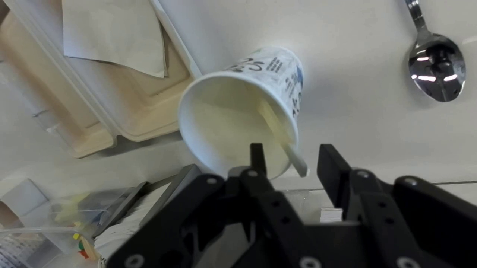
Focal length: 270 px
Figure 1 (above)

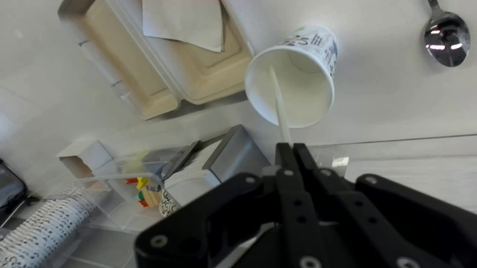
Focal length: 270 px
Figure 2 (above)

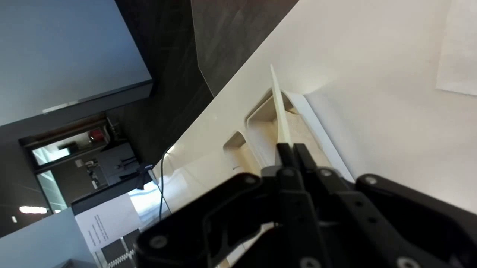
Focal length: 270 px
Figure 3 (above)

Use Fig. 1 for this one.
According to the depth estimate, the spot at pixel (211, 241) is 118 millimeters from the camera.
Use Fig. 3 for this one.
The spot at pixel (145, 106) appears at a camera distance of 4752 millimeters.
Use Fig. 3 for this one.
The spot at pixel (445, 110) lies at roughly 255 millimeters from the camera.
